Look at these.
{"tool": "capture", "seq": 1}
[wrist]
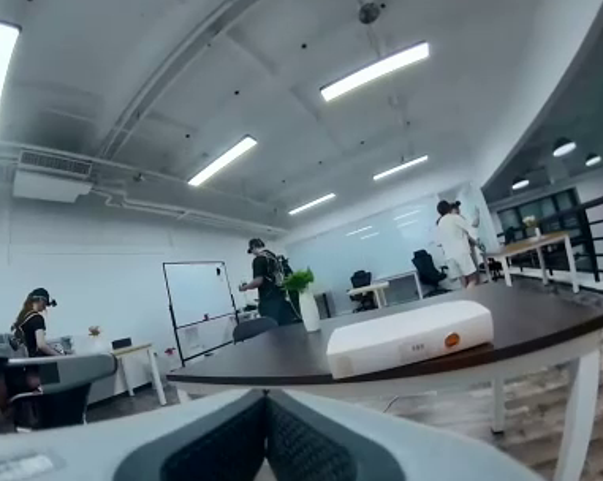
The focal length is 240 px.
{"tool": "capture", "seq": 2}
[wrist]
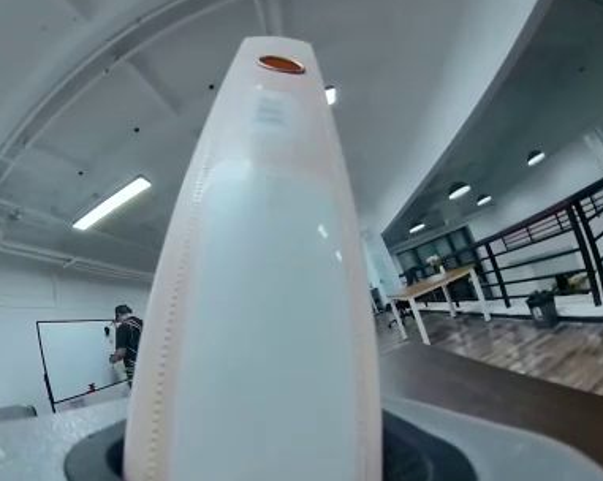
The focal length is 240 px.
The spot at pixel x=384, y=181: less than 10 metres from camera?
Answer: yes
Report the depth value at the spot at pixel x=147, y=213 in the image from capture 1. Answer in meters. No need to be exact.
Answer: around 3.9 metres
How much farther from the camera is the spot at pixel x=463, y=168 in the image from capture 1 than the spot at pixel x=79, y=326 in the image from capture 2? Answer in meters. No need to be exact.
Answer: 3.1 metres
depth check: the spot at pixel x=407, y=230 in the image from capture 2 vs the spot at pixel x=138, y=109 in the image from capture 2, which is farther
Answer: the spot at pixel x=407, y=230 in the image from capture 2
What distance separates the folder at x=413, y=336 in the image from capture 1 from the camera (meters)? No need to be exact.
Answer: around 0.4 metres
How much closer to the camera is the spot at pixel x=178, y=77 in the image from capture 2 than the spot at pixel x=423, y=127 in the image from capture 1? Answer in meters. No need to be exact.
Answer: 3.0 metres
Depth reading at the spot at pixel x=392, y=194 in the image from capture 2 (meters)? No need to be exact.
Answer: around 4.7 metres
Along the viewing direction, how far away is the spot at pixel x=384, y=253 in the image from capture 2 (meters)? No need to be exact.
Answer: around 5.7 metres
